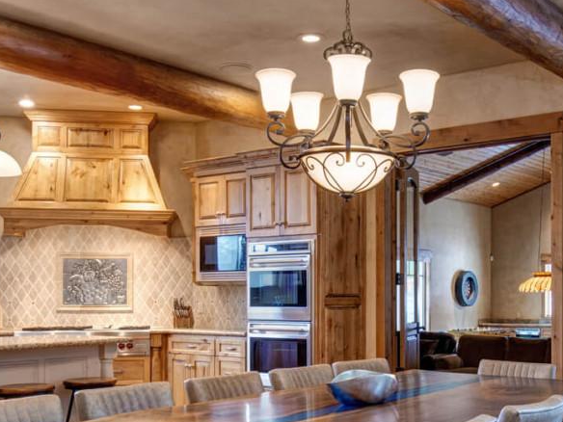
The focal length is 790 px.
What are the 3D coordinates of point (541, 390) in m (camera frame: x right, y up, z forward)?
(1.28, -0.88, 3.73)

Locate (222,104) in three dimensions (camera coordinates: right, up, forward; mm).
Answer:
(-471, 865, 6751)

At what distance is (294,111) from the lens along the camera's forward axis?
12.2 feet

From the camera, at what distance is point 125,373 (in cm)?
763

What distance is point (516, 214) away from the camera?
13788mm

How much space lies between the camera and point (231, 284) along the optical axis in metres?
8.11

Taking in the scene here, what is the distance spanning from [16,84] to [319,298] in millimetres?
3142

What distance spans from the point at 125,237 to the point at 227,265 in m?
1.43

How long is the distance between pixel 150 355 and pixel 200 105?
2.62m

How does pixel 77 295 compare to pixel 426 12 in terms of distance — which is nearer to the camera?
pixel 426 12

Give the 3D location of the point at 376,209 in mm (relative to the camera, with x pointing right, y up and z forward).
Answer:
(818, 4, 6711)

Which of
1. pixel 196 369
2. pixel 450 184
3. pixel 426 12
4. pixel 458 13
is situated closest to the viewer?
pixel 458 13

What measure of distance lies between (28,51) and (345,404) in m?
3.35

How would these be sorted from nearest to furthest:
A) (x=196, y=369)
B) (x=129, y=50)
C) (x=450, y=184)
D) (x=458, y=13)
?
(x=458, y=13)
(x=129, y=50)
(x=196, y=369)
(x=450, y=184)

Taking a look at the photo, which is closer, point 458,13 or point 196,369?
point 458,13

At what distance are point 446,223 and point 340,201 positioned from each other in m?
6.43

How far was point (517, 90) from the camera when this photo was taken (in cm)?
595

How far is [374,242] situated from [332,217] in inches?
16.8

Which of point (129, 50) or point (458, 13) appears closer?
point (458, 13)

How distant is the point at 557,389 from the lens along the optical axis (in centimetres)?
378

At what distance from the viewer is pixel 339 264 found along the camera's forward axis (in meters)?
6.61

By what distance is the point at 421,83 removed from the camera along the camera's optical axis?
3.62 m

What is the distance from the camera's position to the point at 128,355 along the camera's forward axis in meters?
7.67
